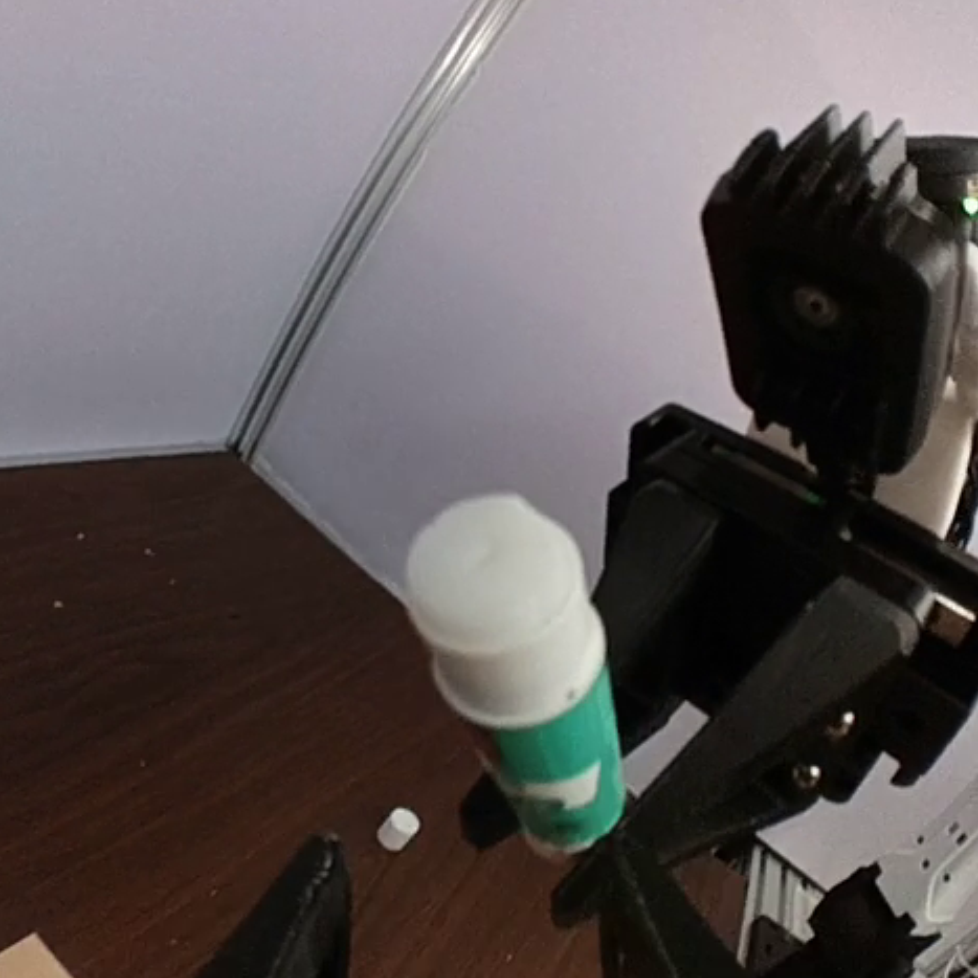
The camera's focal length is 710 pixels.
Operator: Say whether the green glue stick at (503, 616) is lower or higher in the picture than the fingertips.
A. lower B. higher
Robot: B.
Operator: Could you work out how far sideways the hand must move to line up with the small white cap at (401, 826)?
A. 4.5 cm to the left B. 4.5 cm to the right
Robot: A.
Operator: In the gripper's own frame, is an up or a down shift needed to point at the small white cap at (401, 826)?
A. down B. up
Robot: A.
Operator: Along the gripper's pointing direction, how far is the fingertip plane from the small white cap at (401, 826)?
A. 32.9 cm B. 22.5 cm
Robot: B.
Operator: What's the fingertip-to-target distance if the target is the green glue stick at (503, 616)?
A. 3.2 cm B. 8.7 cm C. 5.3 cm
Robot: C.
